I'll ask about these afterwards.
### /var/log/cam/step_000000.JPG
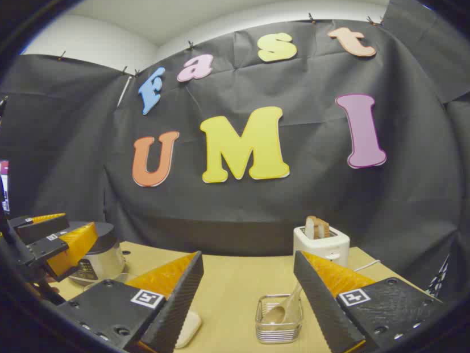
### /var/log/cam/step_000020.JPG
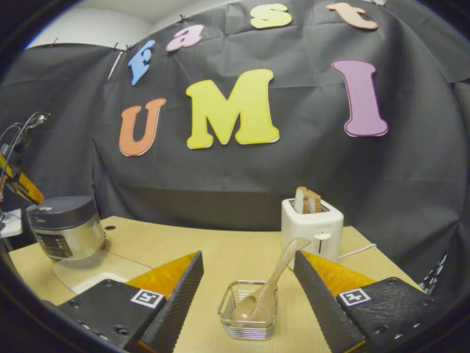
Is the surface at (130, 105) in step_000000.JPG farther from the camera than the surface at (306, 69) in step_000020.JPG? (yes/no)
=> yes
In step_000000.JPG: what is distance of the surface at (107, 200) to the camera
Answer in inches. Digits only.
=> 40.7
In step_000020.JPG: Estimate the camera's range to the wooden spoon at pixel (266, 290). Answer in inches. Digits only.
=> 8.2
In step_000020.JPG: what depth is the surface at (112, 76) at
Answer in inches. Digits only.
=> 36.5
